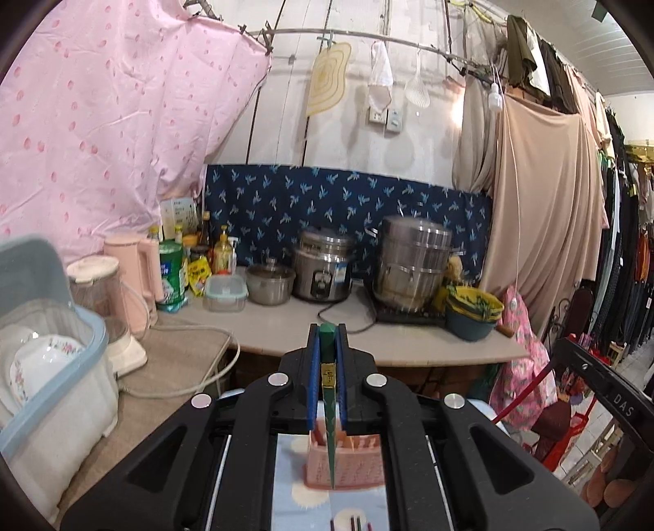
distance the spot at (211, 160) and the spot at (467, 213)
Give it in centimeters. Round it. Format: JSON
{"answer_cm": 131}
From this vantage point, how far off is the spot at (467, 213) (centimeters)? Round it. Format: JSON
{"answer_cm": 110}
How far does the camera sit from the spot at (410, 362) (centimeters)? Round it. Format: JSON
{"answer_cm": 67}
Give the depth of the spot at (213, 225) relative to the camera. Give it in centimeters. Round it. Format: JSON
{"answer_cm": 112}
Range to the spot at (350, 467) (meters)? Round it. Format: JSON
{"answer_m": 0.28}
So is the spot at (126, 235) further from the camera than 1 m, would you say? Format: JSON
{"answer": false}
